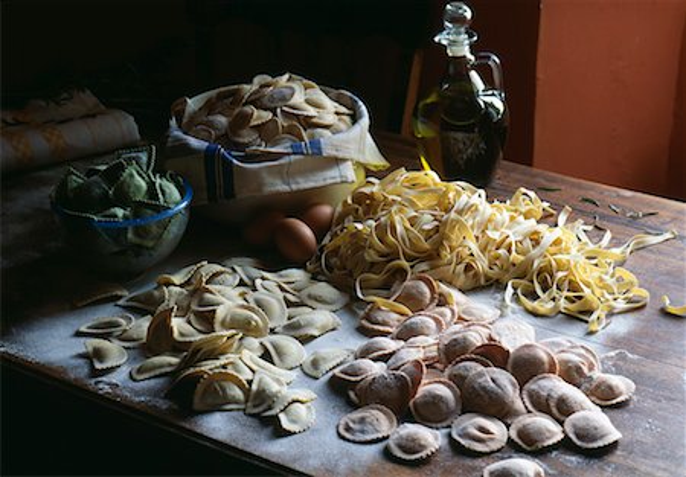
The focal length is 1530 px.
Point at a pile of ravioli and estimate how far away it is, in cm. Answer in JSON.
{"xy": [471, 381], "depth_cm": 145.6}
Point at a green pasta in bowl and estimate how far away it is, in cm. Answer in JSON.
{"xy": [122, 212], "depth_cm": 165.1}
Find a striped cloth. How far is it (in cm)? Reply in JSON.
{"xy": [276, 165], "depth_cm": 174.2}
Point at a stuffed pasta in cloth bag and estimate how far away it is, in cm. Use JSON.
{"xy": [270, 145], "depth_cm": 176.1}
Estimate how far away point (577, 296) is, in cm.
163.7
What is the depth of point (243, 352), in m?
1.53
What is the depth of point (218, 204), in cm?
177.4
